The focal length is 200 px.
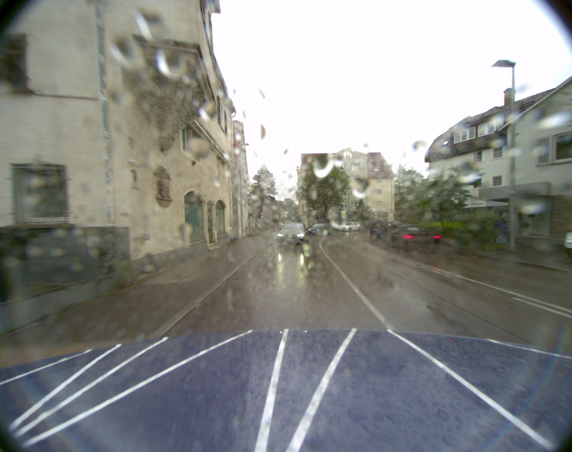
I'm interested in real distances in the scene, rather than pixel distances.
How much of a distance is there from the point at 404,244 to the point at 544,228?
27.7 feet

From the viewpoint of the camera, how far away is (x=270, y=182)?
182ft

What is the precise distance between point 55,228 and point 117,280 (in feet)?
6.52

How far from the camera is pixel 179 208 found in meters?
7.05

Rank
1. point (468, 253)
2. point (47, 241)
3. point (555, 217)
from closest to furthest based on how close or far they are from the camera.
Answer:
point (47, 241) → point (468, 253) → point (555, 217)

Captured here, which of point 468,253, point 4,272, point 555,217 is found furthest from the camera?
point 555,217

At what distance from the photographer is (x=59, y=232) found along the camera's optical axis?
425 centimetres

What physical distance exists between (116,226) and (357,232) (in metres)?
26.2

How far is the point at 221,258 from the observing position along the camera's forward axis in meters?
9.04

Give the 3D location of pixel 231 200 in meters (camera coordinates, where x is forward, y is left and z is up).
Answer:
(14.06, 3.87, 1.96)

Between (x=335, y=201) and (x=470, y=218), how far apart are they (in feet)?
89.5

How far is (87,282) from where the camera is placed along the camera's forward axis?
4438 millimetres

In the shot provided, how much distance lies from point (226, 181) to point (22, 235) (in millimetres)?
9903

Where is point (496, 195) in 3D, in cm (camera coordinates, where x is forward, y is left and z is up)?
(1116, -1163, 181)

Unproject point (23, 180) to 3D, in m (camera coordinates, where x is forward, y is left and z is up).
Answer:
(4.56, 5.99, 1.07)

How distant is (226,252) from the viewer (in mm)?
10711

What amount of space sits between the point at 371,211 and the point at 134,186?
4160 centimetres

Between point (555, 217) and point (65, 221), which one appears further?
point (555, 217)

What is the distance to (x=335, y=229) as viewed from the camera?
120ft

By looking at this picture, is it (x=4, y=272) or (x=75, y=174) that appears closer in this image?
(x=4, y=272)

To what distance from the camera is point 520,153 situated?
11085mm

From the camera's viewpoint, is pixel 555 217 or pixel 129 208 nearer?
pixel 129 208

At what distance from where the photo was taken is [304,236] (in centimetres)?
1370
